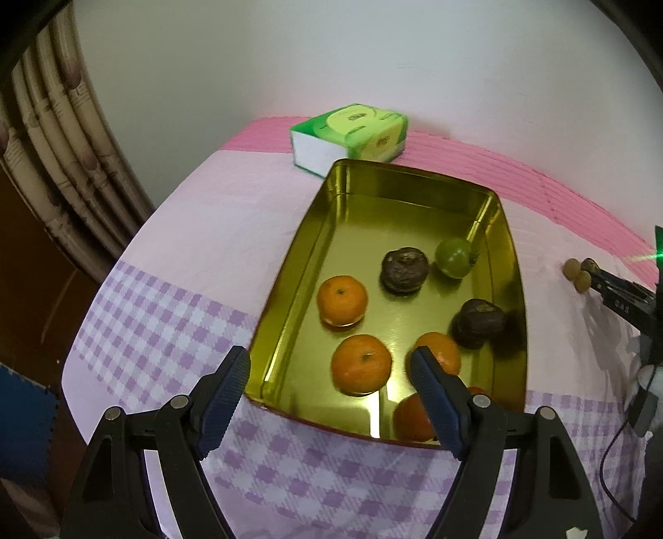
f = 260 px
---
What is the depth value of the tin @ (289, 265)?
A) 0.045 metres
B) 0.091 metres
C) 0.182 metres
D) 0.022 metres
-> C)
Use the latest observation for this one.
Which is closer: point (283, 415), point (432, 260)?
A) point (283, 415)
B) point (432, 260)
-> A)
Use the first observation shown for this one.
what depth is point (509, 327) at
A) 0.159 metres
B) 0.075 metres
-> A)
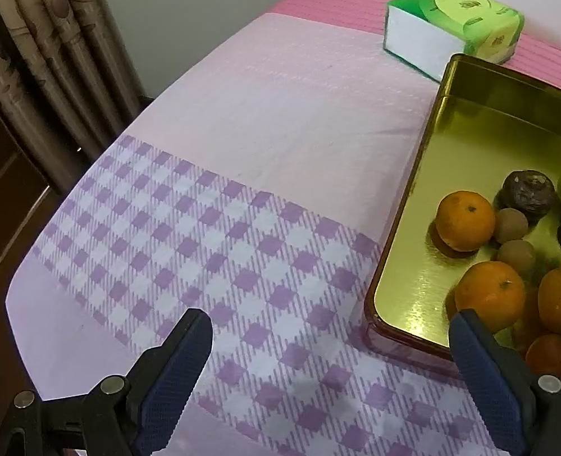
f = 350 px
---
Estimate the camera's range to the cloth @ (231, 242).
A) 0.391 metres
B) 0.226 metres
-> B)
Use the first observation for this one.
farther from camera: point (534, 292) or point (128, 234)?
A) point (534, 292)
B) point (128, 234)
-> B)
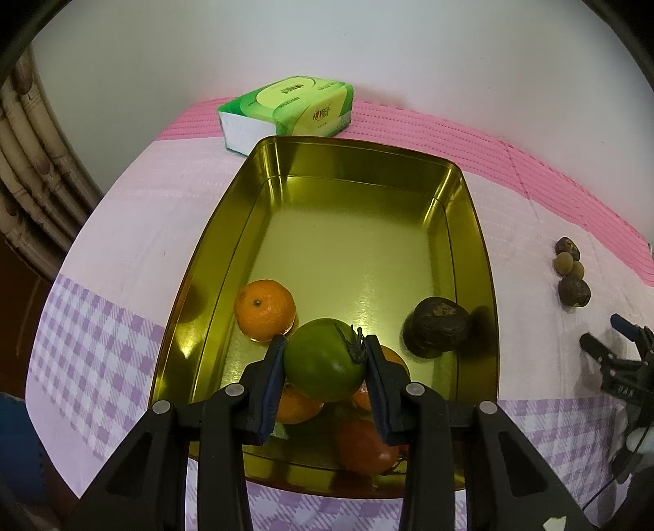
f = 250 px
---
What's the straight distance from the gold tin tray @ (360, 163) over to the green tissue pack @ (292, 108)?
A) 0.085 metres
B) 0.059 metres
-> A)
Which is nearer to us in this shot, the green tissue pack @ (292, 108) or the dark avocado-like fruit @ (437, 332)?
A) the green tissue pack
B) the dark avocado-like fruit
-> B)
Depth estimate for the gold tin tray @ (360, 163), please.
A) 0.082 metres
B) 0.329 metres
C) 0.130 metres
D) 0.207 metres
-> D)
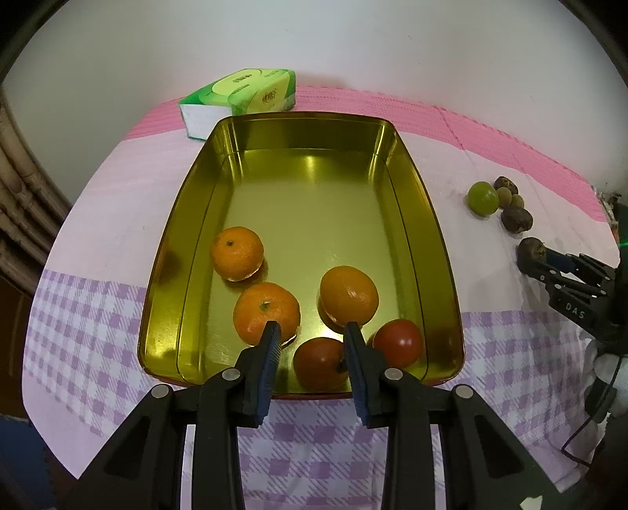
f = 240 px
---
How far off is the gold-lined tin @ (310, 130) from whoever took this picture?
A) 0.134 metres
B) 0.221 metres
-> B)
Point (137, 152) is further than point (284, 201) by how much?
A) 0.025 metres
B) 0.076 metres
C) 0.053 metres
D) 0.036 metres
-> C)
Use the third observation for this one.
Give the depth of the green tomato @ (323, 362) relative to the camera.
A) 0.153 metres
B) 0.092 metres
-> B)
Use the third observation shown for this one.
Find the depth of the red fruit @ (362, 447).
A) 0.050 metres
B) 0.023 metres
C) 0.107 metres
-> C)
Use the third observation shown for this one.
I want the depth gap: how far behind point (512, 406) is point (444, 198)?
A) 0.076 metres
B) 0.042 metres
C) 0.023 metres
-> A)
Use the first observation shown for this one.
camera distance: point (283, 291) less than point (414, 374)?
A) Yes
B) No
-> B)
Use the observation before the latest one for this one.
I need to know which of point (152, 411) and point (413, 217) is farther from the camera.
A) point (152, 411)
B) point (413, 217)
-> B)
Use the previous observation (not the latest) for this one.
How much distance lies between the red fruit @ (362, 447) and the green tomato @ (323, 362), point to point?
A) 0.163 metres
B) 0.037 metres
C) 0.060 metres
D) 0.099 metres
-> C)
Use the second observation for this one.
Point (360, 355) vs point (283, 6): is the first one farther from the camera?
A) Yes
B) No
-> B)
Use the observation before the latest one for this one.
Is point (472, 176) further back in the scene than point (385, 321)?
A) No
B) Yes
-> B)
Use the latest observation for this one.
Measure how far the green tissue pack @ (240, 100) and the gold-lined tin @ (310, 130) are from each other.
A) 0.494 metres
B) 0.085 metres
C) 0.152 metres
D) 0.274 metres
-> B)
